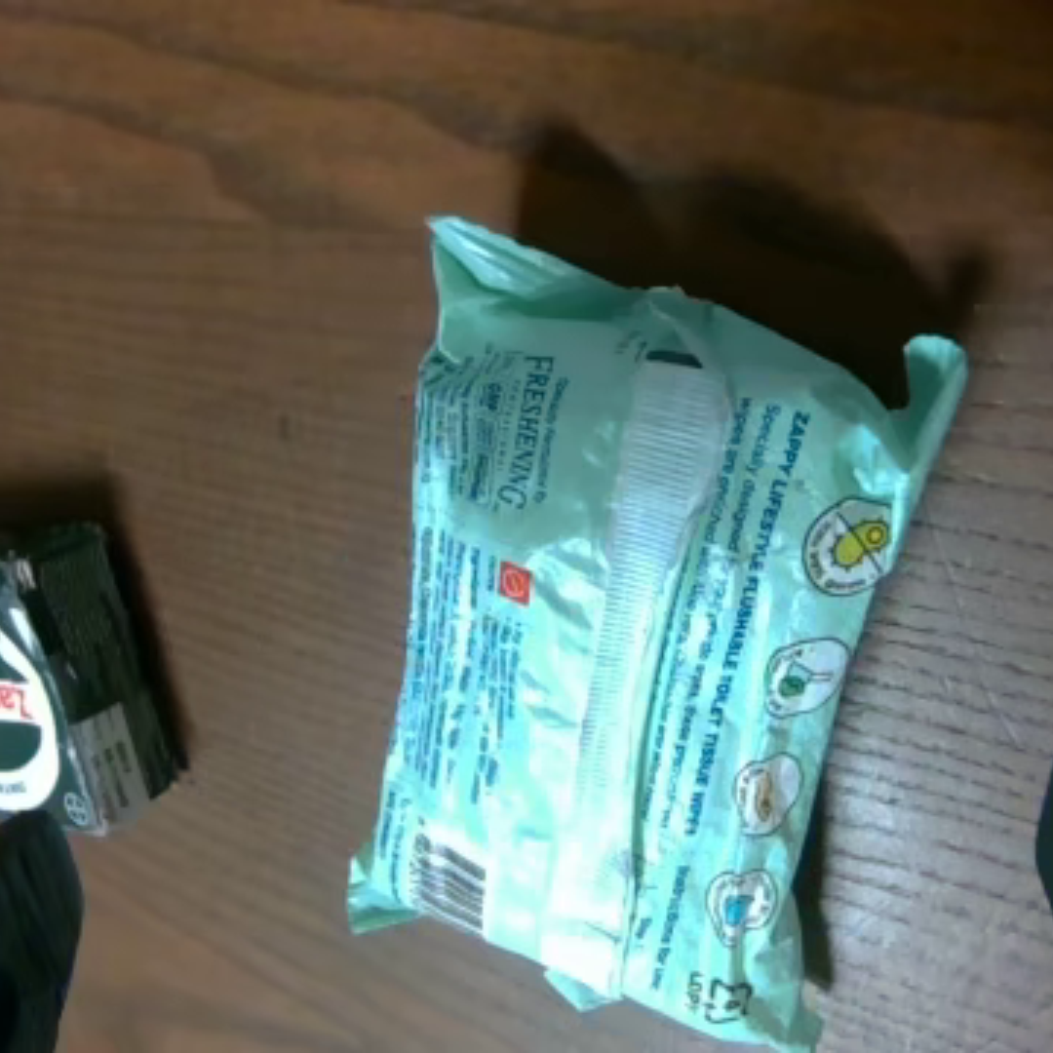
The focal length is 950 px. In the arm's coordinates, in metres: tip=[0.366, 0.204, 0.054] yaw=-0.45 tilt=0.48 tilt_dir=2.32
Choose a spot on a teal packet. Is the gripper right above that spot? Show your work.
Teal packet: at (668, 472)
Spot straight below the gripper: (640, 729)
Error right in the picture ≈ 0.002 m
Error up in the picture ≈ 0.034 m
Picture right, in the arm's axes = (cos(yaw), sin(yaw)) = (cos(-0.45), sin(-0.45)) = (0.900, -0.435)
Picture up, in the arm's axes = (-sin(yaw), cos(yaw)) = (0.435, 0.900)
Move = error right · picture right + error up · picture up = 0.002 · (0.900, -0.435) + 0.034 · (0.435, 0.900) = (0.017, 0.030) m
Target = tip + move = (0.366, 0.204) + (0.017, 0.030) = (0.383, 0.234) m
Distance to move = √(0.017² + 0.030²) = 0.034 m
Lined up (within 0.02 m)? 0.034 ≥ 0.02, so no
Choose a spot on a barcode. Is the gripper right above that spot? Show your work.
Barcode: at (448, 878)
Spot straight below the gripper: (640, 729)
Error right in the picture ≈ -0.030 m
Error up in the picture ≈ -0.033 m
Picture right, in the arm's axes = (cos(yaw), sin(yaw)) = (cos(-0.45), sin(-0.45)) = (0.900, -0.435)
Picture up, in the arm's axes = (-sin(yaw), cos(yaw)) = (0.435, 0.900)
Move = error right · picture right + error up · picture up = -0.030 · (0.900, -0.435) + (-0.033) · (0.435, 0.900) = (-0.041, -0.017) m
Target = tip + move = (0.366, 0.204) + (-0.041, -0.017) = (0.325, 0.187) m
Distance to move = √((-0.041)² + (-0.017)²) = 0.044 m
Lined up (within 0.02 m)? 0.044 ≥ 0.02, so no
